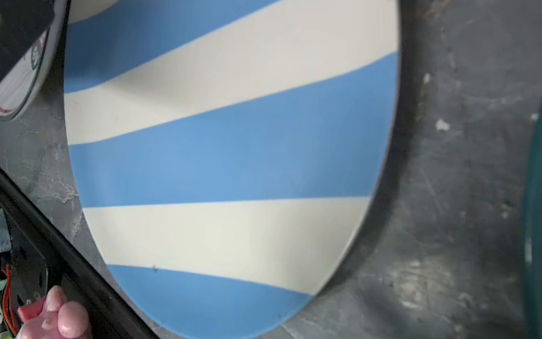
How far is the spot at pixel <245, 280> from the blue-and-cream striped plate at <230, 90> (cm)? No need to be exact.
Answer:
7
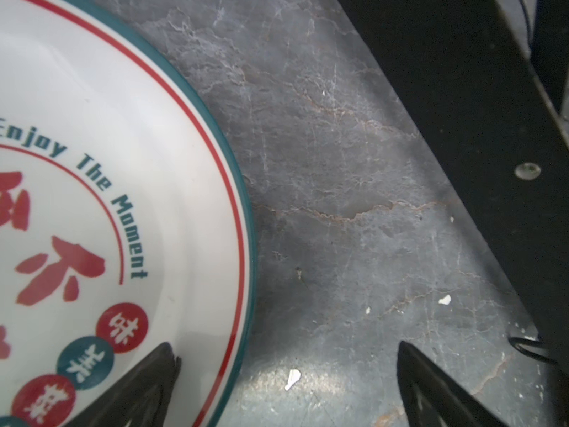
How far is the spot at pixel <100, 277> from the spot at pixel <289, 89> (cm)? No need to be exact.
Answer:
13
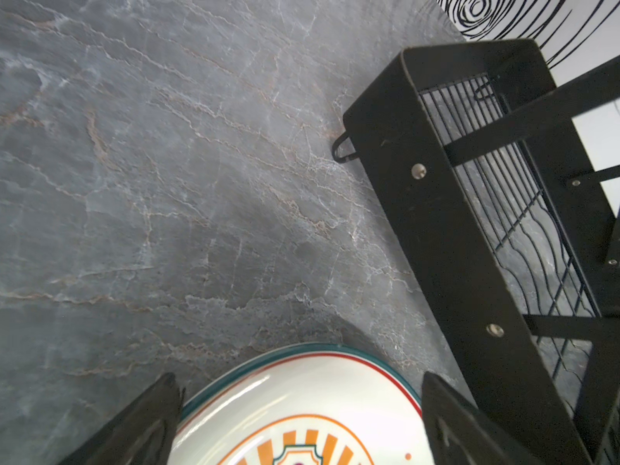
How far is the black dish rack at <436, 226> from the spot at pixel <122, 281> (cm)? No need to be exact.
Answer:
16
